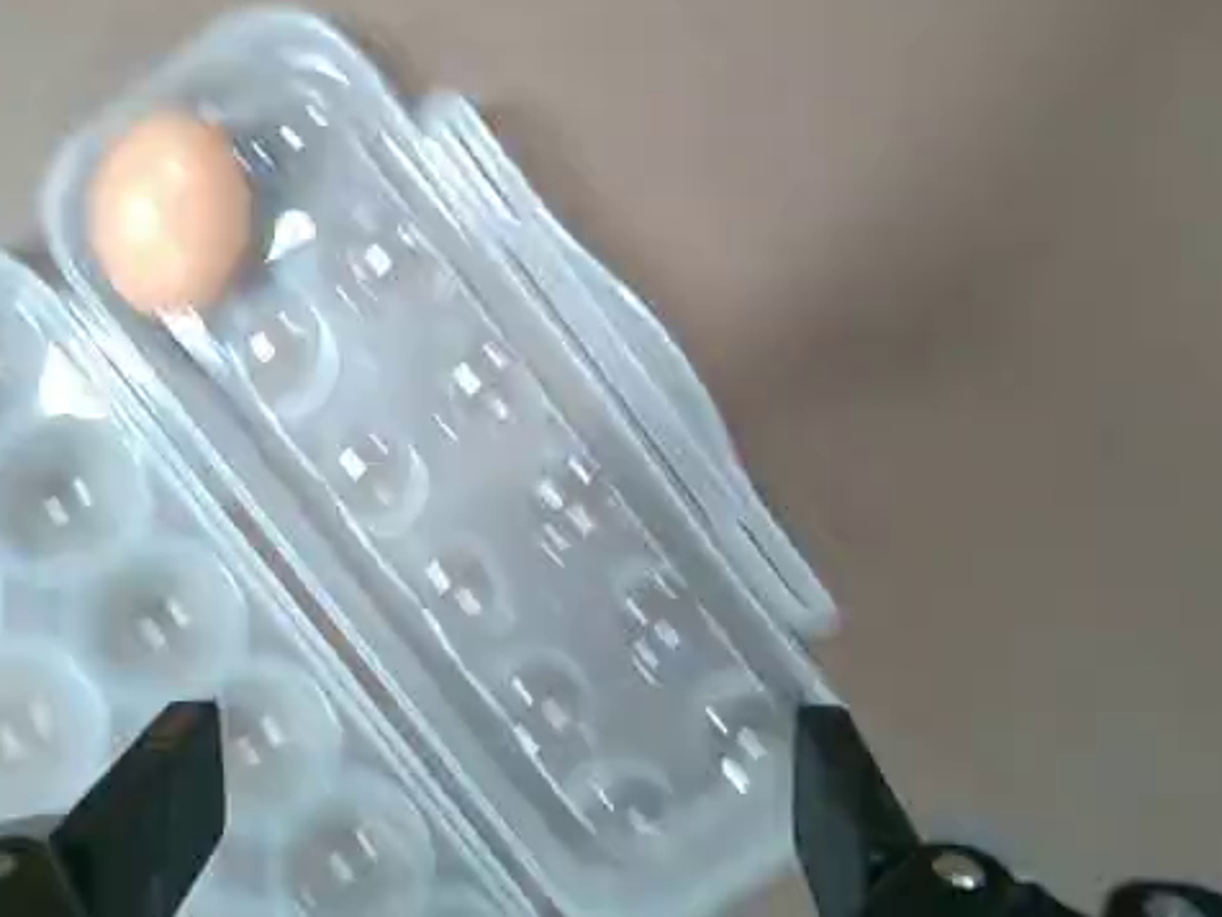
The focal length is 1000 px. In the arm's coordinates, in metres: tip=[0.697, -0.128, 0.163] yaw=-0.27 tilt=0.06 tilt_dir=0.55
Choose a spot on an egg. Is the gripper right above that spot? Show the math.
Egg: at (170, 222)
Where the gripper would land: (529, 513)
Error right in the image ≈ -0.097 m
Error up in the image ≈ 0.089 m
Image right, in the arm's axes = (cos(yaw), sin(yaw)) = (cos(-0.27), sin(-0.27)) = (0.964, -0.267)
Image up, in the arm's axes = (-sin(yaw), cos(yaw)) = (0.267, 0.964)
Move = error right * image right + error up * image up = -0.097 * (0.964, -0.267) + 0.089 * (0.267, 0.964) = (-0.070, 0.112) m
Target = tip + move = (0.697, -0.128) + (-0.070, 0.112) = (0.627, -0.016) m
Length of the move = sqrt((-0.070)^2 + 0.112^2) = 0.132 m
Lined up (within 0.02 m)? 0.132 >= 0.02, so no
